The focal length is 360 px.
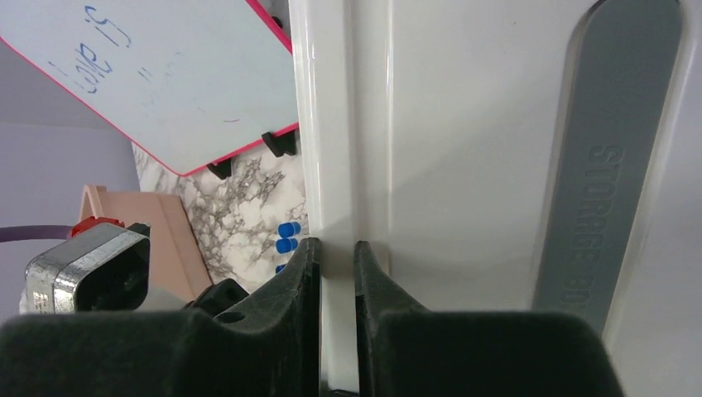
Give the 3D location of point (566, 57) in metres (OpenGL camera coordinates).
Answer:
(0.083, 0.056, -0.138)

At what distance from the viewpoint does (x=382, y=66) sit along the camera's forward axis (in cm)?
14.1

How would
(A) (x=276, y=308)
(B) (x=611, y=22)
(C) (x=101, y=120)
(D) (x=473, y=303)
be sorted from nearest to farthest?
(A) (x=276, y=308), (B) (x=611, y=22), (D) (x=473, y=303), (C) (x=101, y=120)

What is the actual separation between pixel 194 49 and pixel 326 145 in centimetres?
26.8

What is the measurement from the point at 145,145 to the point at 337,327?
0.545 metres

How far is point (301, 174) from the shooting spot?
16.52 inches

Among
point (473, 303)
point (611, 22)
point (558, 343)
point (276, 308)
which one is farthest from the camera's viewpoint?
point (473, 303)

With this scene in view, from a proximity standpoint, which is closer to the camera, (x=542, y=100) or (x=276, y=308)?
(x=276, y=308)

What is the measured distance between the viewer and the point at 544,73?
0.462ft

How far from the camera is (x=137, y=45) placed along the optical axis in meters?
0.369

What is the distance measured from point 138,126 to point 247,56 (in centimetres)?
30.0

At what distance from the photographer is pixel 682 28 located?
0.426 ft

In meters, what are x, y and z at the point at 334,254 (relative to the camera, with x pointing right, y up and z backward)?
(-0.008, -0.022, -0.150)

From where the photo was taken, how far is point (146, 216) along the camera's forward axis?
59.7 cm

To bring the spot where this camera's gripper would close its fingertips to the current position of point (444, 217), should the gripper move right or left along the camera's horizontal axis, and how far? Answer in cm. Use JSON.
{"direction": "right", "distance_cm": 4.6}

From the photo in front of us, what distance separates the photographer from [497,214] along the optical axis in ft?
0.518

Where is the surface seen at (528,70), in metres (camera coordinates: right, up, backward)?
(0.069, 0.051, -0.141)

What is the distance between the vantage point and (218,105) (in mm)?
397

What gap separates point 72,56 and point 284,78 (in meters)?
0.313

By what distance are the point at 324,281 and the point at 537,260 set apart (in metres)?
0.096

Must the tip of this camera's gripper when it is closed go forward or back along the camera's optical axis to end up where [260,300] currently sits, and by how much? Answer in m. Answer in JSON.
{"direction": "back", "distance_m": 0.066}

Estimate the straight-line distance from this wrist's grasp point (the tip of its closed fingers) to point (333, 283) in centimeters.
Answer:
1.6

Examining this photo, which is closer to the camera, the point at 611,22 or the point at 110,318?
the point at 110,318

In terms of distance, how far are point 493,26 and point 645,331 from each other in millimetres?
154

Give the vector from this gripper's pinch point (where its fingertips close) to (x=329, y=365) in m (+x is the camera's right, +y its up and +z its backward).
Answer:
(-0.005, -0.054, -0.009)

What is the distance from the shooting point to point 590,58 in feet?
0.452

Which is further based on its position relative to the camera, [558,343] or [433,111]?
[433,111]
